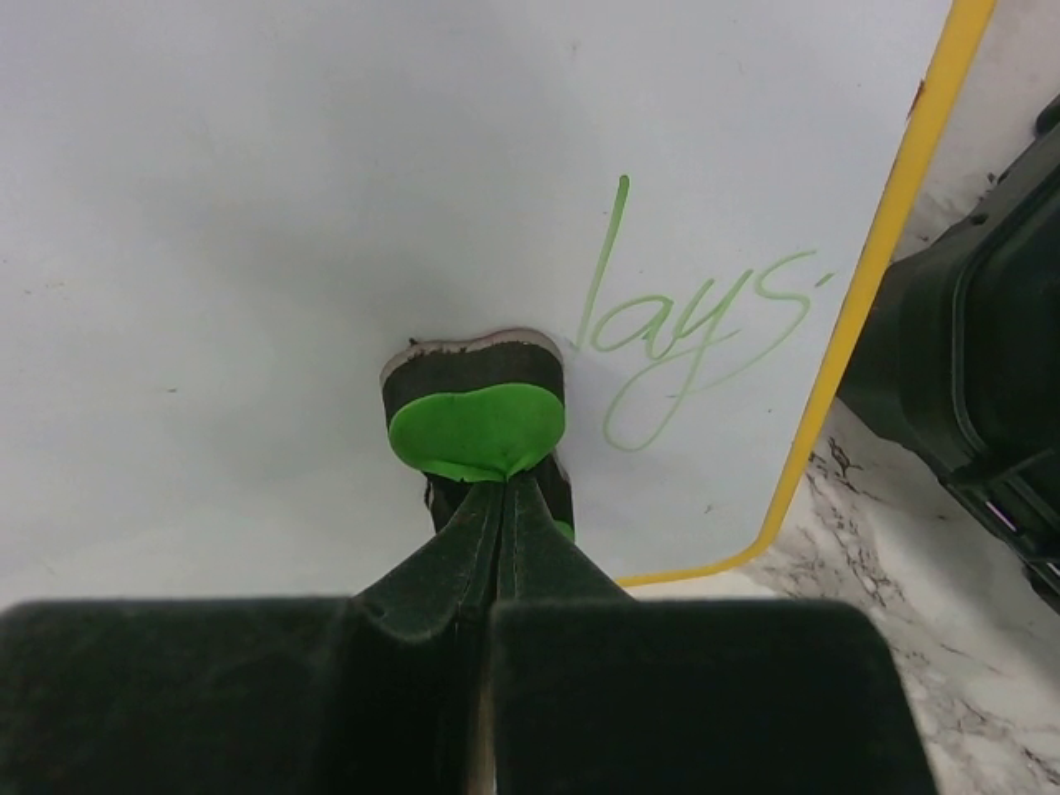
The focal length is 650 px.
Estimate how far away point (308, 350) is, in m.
0.130
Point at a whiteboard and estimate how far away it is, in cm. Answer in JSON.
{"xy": [259, 191], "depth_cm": 10.5}
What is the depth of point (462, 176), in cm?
11.0
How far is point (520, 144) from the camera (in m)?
0.108
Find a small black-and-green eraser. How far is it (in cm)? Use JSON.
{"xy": [472, 406], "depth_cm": 12.7}
